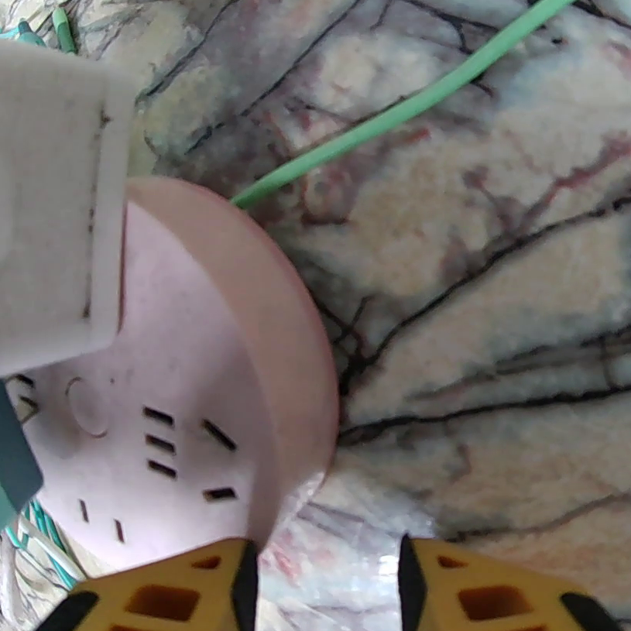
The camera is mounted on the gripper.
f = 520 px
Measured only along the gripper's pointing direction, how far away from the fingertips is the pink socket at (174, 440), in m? Roughly 0.008 metres ahead of the tips.
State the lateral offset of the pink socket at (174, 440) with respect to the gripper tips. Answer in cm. Around 3.3 centimetres to the left.
